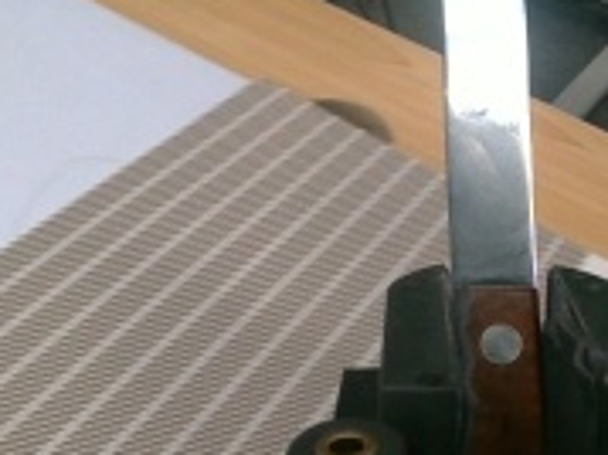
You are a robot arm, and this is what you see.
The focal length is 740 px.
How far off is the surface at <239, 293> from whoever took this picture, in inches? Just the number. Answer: 9.5
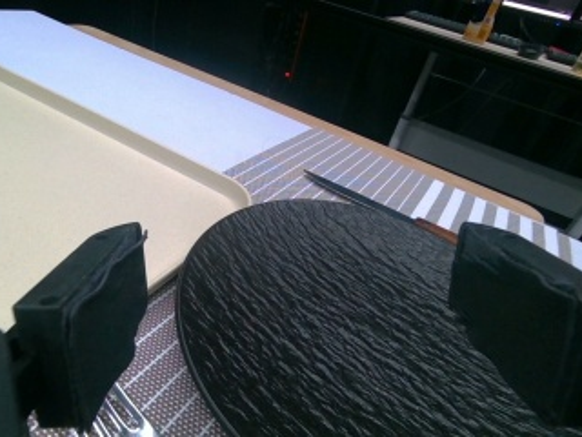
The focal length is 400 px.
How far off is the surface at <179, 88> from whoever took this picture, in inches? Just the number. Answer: 18.9
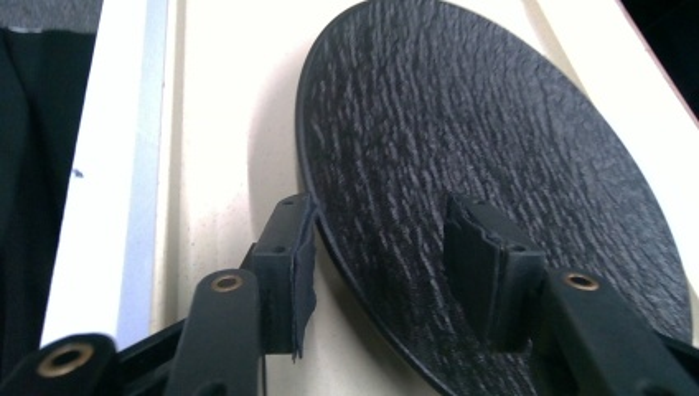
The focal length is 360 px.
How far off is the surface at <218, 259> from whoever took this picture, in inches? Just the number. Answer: 4.4
